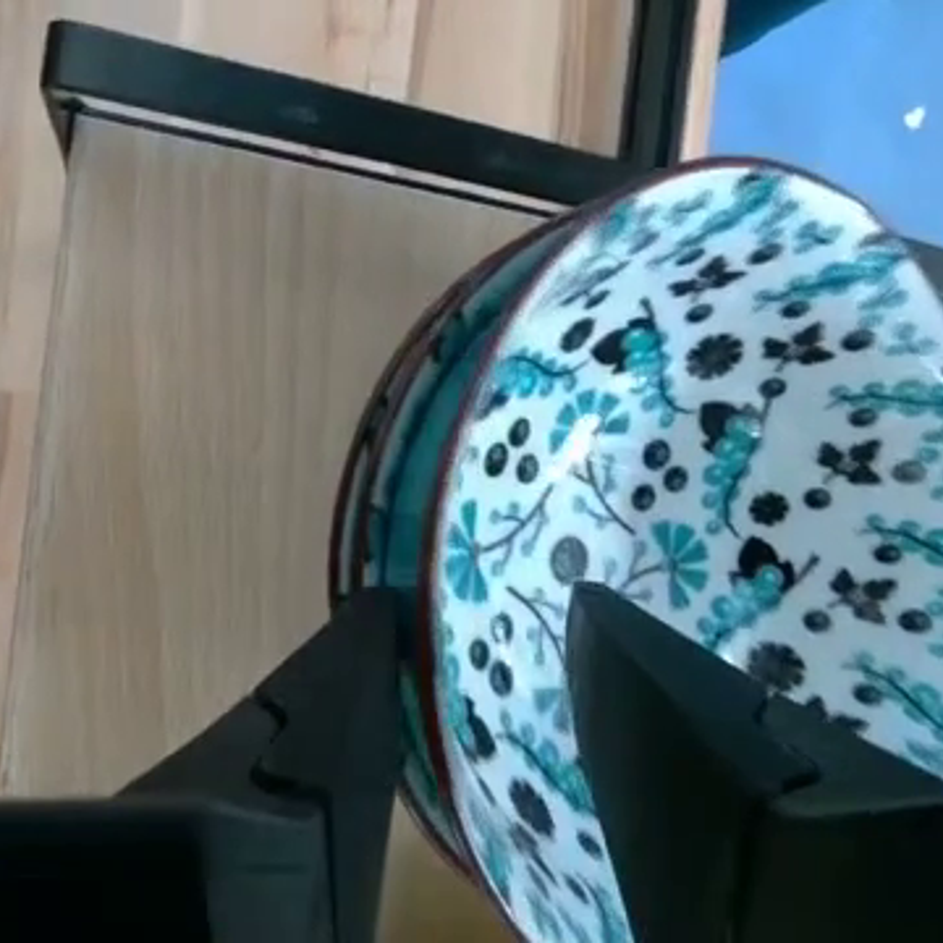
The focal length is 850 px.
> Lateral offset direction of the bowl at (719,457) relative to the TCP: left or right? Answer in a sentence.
The bowl at (719,457) is positioned to the gripper's right.
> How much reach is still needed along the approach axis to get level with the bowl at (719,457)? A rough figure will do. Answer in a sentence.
Along the tool axis, the bowl at (719,457) sits beyond the tool tip by 2 inches.
